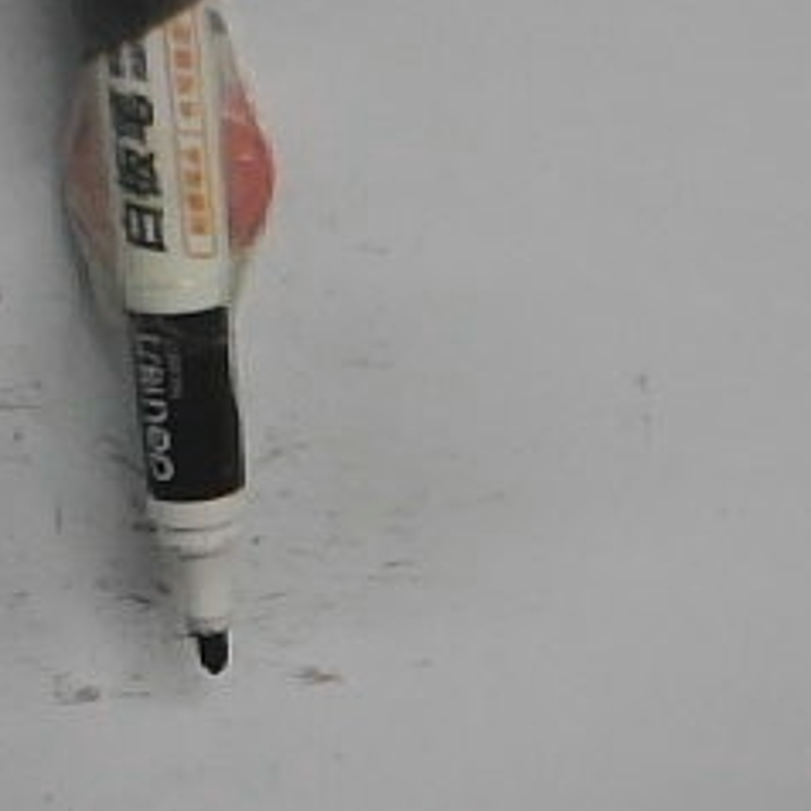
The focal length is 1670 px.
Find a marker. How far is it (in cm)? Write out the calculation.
Pixel: (168, 155)
Edge pixels: (79, 235), (256, 237)
Apparent size = sqrt((256 - 79)^2 + (237 - 235)^2) = 177 px
Real size ≈ 2.5 cm
Distance = focal length * real size / apparent size = 1670 * 2.5 / 177 = 23.6 cm
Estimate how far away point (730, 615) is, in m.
0.275
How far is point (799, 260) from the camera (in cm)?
25.1
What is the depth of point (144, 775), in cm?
28.1
